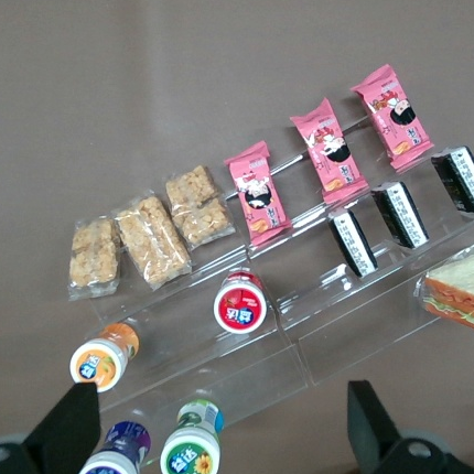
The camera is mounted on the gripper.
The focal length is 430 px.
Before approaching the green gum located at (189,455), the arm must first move 2.0 inches to the left and 7.0 inches down.
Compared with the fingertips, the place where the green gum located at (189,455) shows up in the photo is lower.
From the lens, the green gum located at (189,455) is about 15.5 inches away.
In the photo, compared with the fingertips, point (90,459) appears lower.
